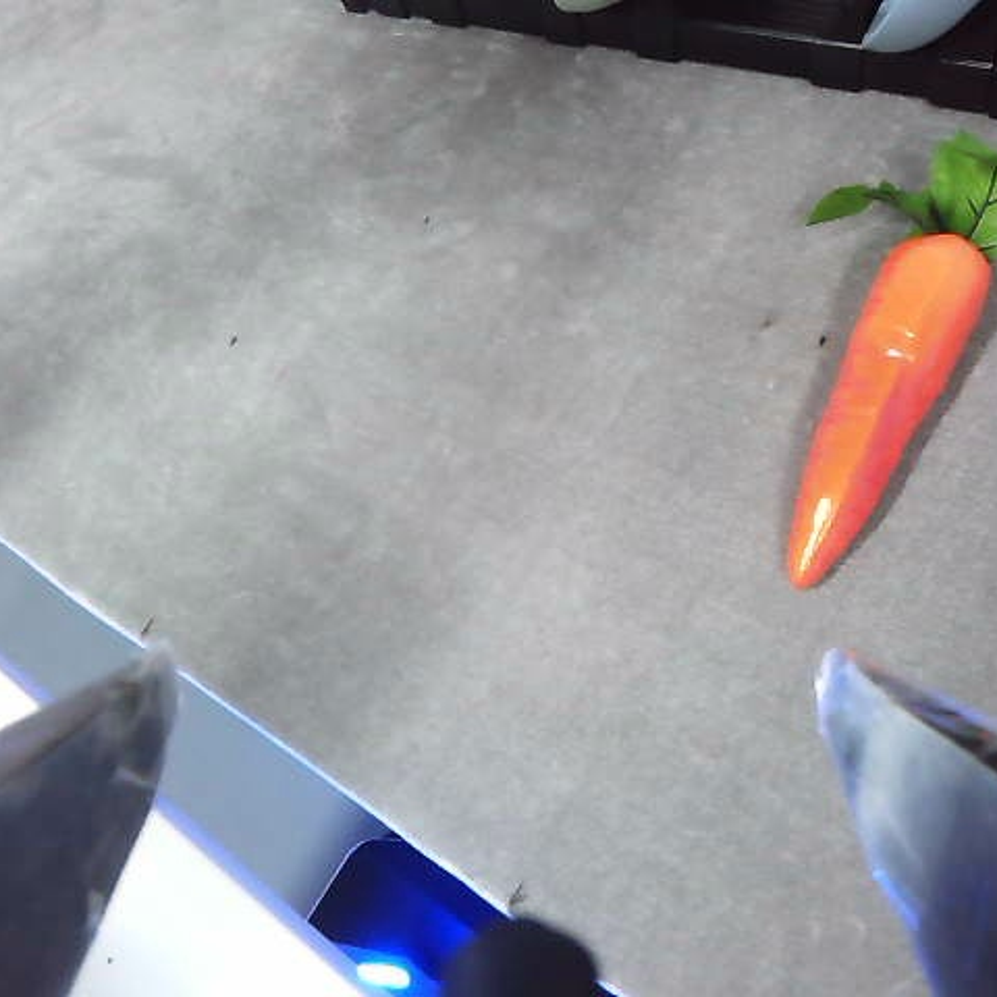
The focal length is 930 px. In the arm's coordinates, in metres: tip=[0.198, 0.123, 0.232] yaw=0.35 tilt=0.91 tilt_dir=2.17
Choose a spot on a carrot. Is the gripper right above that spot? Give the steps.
Carrot: pixel (977, 202)
Where the gripper would land: (693, 870)
Error right in the picture ≈ 0.130 m
Error up in the picture ≈ 0.225 m
Picture right, in the arm's axes = (cos(yaw), sin(yaw)) = (cos(0.35), sin(0.35)) = (0.939, 0.343)
Picture up, in the arm's axes = (-sin(yaw), cos(yaw)) = (-0.343, 0.939)
Move = error right × picture right + error up × picture up = 0.130 × (0.939, 0.343) + 0.225 × (-0.343, 0.939) = (0.045, 0.256) m
Goal = tip + move = (0.198, 0.123) + (0.045, 0.256) = (0.243, 0.379) m
Length of the move = √(0.045² + 0.256²) = 0.260 m
Lined up (within 0.02 m)? 0.260 ≥ 0.02, so no
